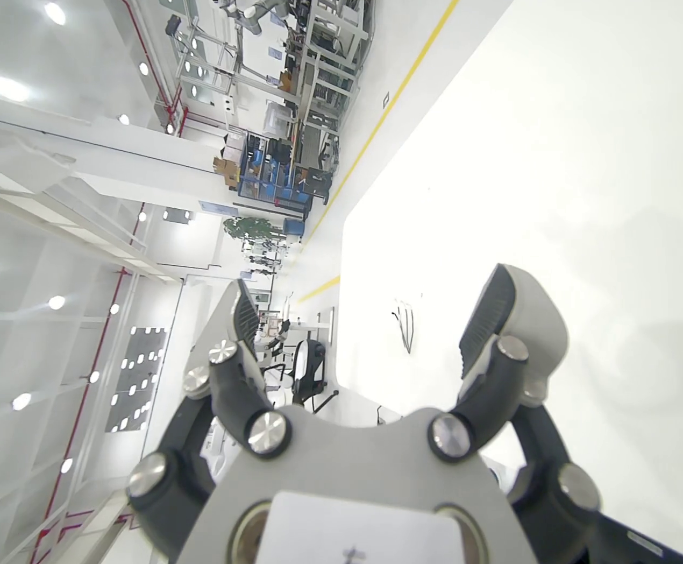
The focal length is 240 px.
> Depth to the spot at pixel (317,167), please. No need to be exact.
Approx. 418 cm
> Is the spot at pixel (369,325) at less than 200 cm from the camera? Write 1 for yes and 0 for no.
1
> The spot at pixel (564,89) to the spot at pixel (455,348), how far? No need to be exact.
Approx. 33 cm
> Find the distance between the spot at pixel (95,46) and the camera. No need to be exact.
Approx. 401 cm
> Taking the spot at pixel (459,319) as the closer one, how much farther is the spot at pixel (417,315)? No need to be exact.
Approx. 9 cm
> depth from camera for the spot at pixel (455,348)
No need to be exact.
Approx. 34 cm
